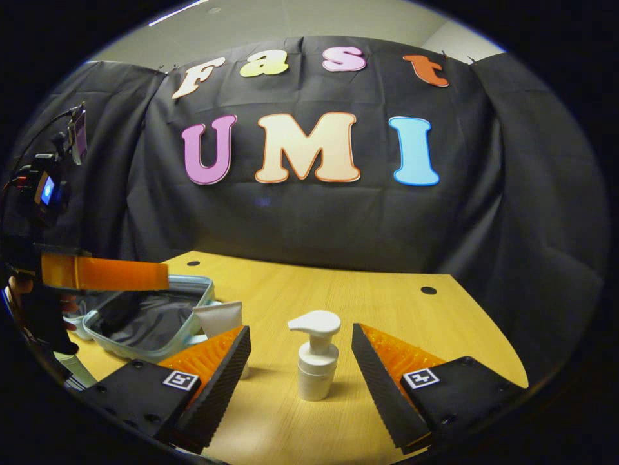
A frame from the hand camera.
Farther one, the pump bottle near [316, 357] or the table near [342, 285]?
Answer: table
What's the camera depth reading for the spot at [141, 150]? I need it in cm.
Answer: 78.0
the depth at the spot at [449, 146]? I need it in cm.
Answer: 59.9
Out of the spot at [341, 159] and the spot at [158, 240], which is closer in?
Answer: spot at [341, 159]
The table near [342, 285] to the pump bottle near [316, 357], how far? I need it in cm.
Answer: 48.3
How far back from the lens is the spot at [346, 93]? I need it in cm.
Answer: 65.6
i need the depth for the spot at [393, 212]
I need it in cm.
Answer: 69.7
